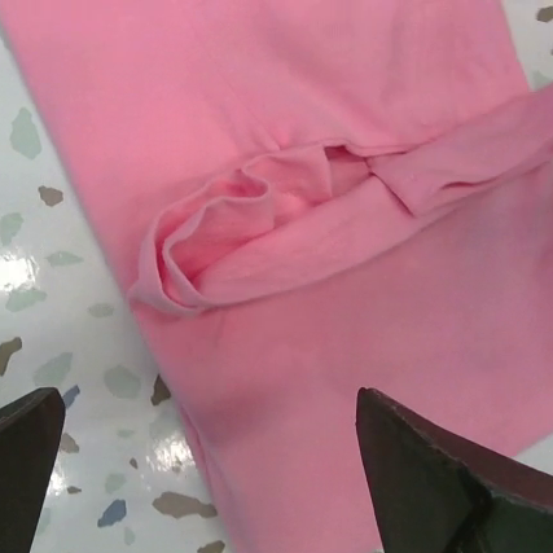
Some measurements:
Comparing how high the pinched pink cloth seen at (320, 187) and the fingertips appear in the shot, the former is higher.
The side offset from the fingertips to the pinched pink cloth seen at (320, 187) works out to 5.0 cm to the right.
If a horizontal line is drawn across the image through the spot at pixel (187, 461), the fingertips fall above it.
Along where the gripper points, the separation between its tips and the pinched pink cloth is 12.3 cm.
